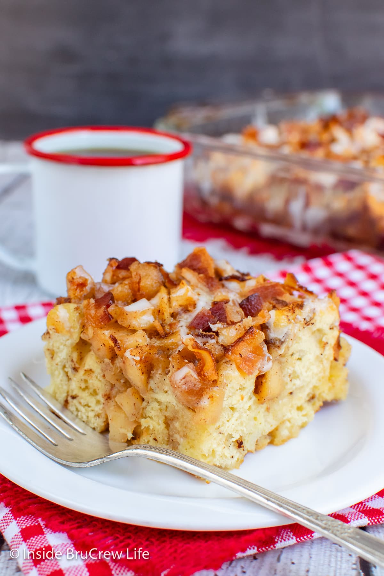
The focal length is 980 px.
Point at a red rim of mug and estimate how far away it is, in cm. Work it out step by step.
Position in the image: (107, 159)
Opposite edges: (24, 146), (191, 150)
Size in the image = √((191 − 24)² + (150 − 146)²) = 167 px
Actual size ≈ 8.0 cm
Depth = focal length × actual size / size in the image = 980 × 8.0 / 167 = 46.9 cm
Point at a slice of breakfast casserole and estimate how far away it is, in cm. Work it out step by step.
Position in the image: (194, 356)
Opposite edges: (45, 342), (346, 372)
Size in the image = √((346 − 45)² + (372 − 342)²) = 302 px
Actual size ≈ 11.0 cm
Depth = focal length × actual size / size in the image = 980 × 11.0 / 302 = 35.7 cm
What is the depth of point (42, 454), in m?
0.328
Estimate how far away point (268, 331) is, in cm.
35.4
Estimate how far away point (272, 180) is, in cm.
58.6
